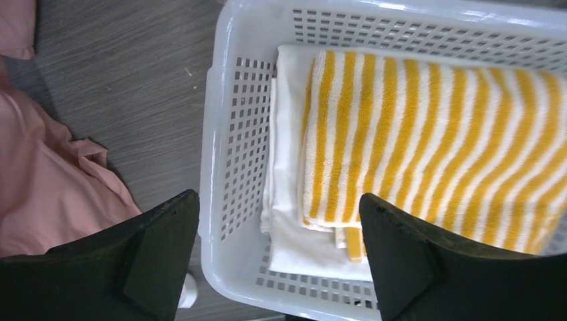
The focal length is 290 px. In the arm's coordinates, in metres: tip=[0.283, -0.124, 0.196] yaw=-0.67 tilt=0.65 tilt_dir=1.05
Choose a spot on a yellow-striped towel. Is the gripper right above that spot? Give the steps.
Yellow-striped towel: at (438, 136)
Spot straight below the gripper: (296, 147)
Error right in the image: about 0.108 m
Error up in the image: about 0.022 m
Image right, in the arm's axes = (cos(yaw), sin(yaw)) = (cos(-0.67), sin(-0.67)) = (0.784, -0.621)
Image up, in the arm's axes = (-sin(yaw), cos(yaw)) = (0.621, 0.784)
Move = error right * image right + error up * image up = 0.108 * (0.784, -0.621) + 0.022 * (0.621, 0.784) = (0.098, -0.050) m
New position = tip + move = (0.283, -0.124) + (0.098, -0.050) = (0.381, -0.174) m
Length of the move = sqrt(0.098^2 + (-0.050)^2) = 0.110 m
Lined up (within 0.02 m)? 0.110 >= 0.02, so no
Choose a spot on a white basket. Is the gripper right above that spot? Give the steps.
White basket: at (485, 33)
Spot straight below the gripper: (296, 147)
Error right in the image: about 0.130 m
Error up in the image: about 0.092 m
Image right, in the arm's axes = (cos(yaw), sin(yaw)) = (cos(-0.67), sin(-0.67)) = (0.784, -0.621)
Image up, in the arm's axes = (-sin(yaw), cos(yaw)) = (0.621, 0.784)
Move = error right * image right + error up * image up = 0.130 * (0.784, -0.621) + 0.092 * (0.621, 0.784) = (0.159, -0.009) m
New position = tip + move = (0.283, -0.124) + (0.159, -0.009) = (0.442, -0.133) m
Length of the move = sqrt(0.159^2 + (-0.009)^2) = 0.159 m
Lined up (within 0.02 m)? 0.159 >= 0.02, so no
